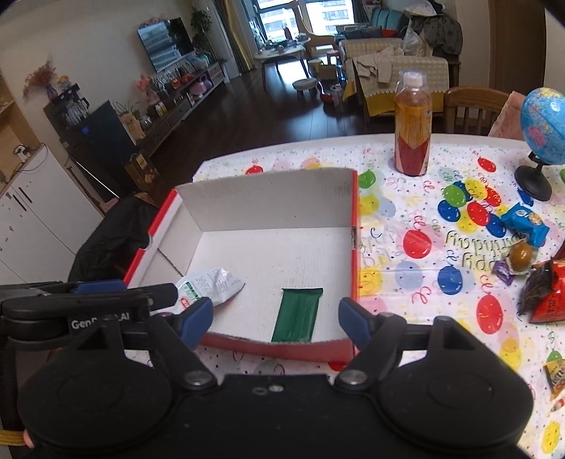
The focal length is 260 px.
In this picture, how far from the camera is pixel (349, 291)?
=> 0.325 m.
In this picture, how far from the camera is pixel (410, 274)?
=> 0.316 m.
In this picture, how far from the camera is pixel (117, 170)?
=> 1.912 m.
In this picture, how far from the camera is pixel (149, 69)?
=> 2.478 m.
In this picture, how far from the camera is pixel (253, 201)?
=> 0.392 m.
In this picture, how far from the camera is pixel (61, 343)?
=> 0.082 m.
